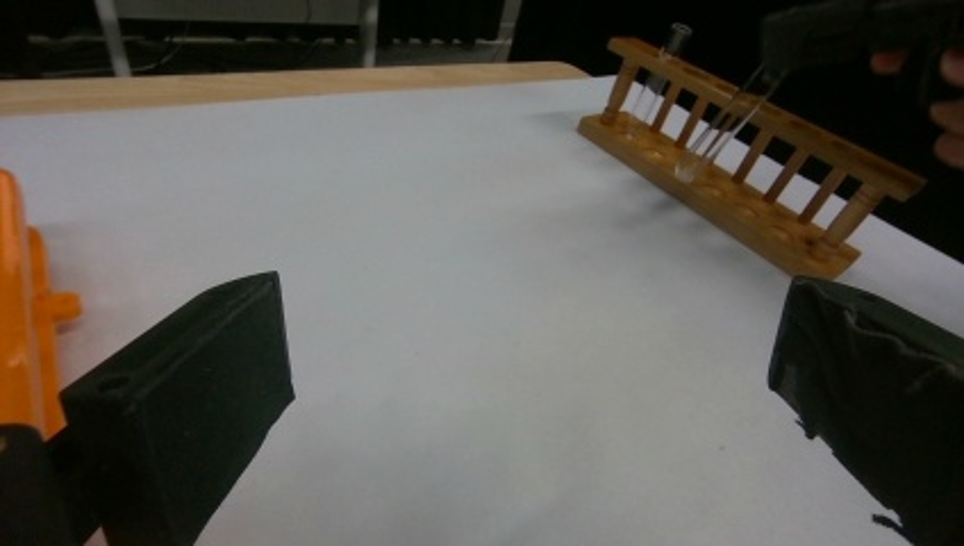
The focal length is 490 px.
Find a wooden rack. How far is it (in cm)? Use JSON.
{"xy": [808, 249], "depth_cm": 35.4}
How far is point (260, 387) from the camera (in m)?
0.077
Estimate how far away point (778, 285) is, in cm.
33.8
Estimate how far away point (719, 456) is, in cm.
22.2
